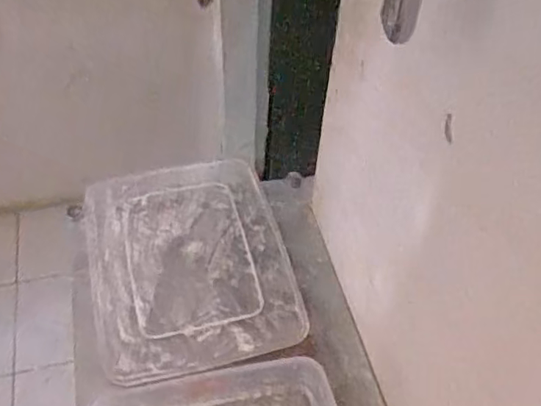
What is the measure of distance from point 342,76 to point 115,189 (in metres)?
0.415

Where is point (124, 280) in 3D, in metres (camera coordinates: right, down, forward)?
(-0.208, 0.111, 0.802)

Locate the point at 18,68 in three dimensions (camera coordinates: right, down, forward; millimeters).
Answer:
(-611, -326, 1366)

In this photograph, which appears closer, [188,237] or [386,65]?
[386,65]

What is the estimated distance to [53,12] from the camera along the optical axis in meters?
1.274

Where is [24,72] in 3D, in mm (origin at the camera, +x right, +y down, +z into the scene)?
(-595, -316, 1363)

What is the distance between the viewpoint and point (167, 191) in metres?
0.901

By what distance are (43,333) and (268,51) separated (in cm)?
113.5

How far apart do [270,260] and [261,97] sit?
1.387 feet

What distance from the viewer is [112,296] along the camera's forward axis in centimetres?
78.5

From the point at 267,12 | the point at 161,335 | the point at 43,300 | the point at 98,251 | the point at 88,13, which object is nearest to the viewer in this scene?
the point at 161,335

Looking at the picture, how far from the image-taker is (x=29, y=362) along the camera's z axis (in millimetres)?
1563

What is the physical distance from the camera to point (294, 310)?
2.631 ft

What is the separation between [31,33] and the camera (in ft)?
4.295

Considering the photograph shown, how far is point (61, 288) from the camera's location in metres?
1.701

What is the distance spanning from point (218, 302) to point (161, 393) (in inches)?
6.04

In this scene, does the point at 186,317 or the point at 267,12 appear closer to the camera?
the point at 186,317

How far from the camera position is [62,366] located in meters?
1.567

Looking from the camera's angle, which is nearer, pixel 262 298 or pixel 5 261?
pixel 262 298

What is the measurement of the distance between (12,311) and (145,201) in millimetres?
1043

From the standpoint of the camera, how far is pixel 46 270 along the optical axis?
1.711 metres

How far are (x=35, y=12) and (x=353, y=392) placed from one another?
108.9 cm

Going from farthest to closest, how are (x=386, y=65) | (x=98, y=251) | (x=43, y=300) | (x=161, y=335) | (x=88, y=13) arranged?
1. (x=43, y=300)
2. (x=88, y=13)
3. (x=98, y=251)
4. (x=161, y=335)
5. (x=386, y=65)
